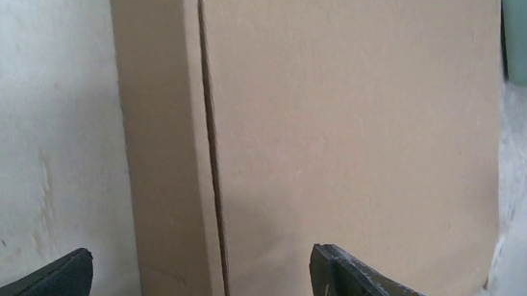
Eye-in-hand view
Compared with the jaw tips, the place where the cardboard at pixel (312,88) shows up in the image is higher.
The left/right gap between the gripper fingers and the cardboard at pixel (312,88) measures 1.7 inches to the right.
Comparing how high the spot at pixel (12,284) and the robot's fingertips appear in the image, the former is lower.
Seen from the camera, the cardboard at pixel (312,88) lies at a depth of 6.7 inches.
